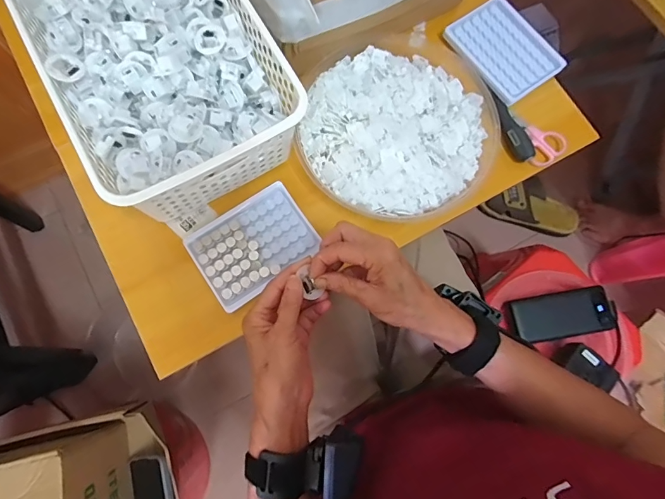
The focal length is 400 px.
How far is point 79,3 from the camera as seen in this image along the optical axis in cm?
40.6

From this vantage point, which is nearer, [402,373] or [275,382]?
[275,382]

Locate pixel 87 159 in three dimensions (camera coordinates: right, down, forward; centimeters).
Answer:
(-21.8, -8.0, 34.4)

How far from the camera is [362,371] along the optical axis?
0.489 meters

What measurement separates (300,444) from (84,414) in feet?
2.415

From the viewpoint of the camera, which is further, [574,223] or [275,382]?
[574,223]

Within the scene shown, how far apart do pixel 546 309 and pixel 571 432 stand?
1.202ft

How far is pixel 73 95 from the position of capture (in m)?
0.382

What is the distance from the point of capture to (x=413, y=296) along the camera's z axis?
35.4cm

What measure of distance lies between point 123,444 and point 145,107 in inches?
16.69

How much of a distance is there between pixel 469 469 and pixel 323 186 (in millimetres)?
296

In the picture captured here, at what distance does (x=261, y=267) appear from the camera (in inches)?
17.05

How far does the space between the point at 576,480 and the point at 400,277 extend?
0.175m

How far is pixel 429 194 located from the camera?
46.8 centimetres

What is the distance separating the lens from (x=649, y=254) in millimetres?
902

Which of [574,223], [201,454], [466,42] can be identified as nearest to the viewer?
[466,42]

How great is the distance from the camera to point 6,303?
2.844 feet

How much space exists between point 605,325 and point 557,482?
1.630 feet

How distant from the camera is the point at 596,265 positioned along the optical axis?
1.024 m

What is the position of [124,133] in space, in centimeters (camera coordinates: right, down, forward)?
(-20.2, -11.2, 37.8)

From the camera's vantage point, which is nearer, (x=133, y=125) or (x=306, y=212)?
(x=133, y=125)

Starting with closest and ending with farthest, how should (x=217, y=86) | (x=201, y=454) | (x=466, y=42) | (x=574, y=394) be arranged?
(x=574, y=394) < (x=217, y=86) < (x=466, y=42) < (x=201, y=454)

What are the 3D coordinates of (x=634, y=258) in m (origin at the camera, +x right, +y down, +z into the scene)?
(0.661, 0.019, 0.938)
